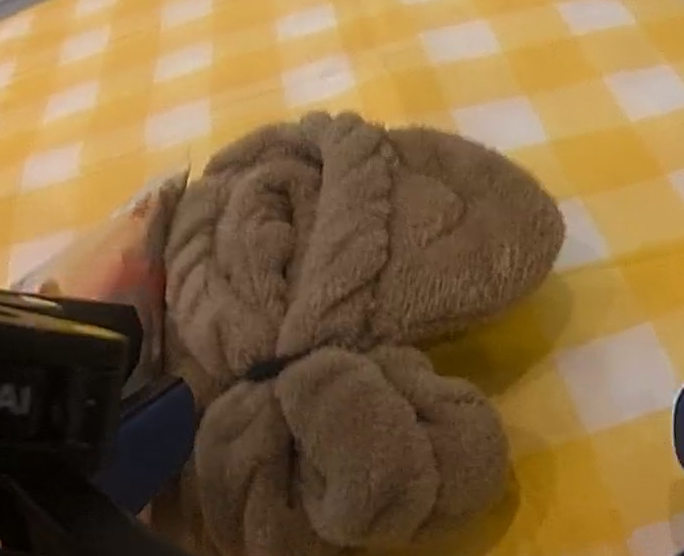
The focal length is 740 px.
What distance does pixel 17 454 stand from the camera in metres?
0.098

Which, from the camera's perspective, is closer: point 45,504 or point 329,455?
point 45,504

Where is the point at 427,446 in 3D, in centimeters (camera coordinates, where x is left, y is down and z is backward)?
(-1.7, 3.5, -15.0)

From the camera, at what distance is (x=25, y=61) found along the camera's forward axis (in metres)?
0.392

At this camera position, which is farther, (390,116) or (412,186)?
(390,116)

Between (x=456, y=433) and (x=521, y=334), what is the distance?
6.0 centimetres

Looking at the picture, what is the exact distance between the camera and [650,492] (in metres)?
0.167

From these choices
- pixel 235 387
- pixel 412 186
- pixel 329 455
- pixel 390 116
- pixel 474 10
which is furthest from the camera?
pixel 474 10

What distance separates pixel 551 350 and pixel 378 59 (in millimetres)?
158

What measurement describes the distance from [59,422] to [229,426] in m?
0.065

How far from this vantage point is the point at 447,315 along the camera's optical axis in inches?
6.85

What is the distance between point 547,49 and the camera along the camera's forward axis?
28.3 cm

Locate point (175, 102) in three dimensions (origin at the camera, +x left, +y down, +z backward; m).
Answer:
(0.075, -0.076, -0.321)

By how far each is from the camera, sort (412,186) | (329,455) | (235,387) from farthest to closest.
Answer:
(412,186) → (235,387) → (329,455)

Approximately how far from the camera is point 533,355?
0.656 feet

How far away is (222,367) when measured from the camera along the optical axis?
17.5 cm

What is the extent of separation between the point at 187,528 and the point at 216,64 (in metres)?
0.227

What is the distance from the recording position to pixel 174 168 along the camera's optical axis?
290mm

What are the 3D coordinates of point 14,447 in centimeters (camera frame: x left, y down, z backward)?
(4.7, 2.5, -9.8)

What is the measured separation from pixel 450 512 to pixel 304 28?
9.87 inches

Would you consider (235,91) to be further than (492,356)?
Yes

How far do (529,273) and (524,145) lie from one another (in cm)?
8.8

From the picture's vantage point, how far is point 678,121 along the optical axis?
24.3 centimetres
